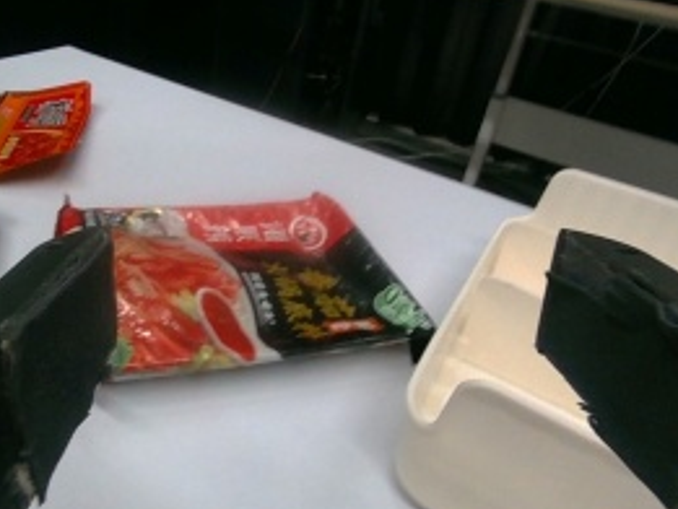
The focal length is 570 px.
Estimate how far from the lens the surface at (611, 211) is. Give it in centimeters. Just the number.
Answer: 38
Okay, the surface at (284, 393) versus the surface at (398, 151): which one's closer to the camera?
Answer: surface at (284, 393)
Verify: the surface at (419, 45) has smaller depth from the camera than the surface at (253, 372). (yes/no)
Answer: no
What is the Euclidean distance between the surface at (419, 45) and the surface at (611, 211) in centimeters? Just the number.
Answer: 203
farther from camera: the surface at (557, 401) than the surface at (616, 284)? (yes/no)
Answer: yes
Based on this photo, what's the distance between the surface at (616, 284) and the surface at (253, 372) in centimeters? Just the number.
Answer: 24
